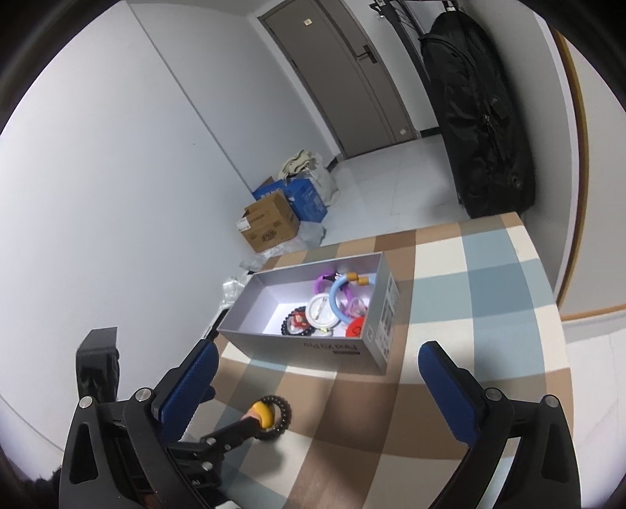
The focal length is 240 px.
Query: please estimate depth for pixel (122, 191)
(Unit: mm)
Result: 738 millimetres.
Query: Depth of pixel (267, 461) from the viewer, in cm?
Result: I'd say 17.0 centimetres.
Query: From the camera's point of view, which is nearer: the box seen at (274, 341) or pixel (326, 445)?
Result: Pixel (326, 445) is in front.
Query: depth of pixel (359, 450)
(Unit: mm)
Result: The camera is 149 millimetres from pixel (359, 450).
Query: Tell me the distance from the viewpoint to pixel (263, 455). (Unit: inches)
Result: Pixel (263, 455) sits about 6.9 inches away.
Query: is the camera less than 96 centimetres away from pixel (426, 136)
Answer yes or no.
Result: No.
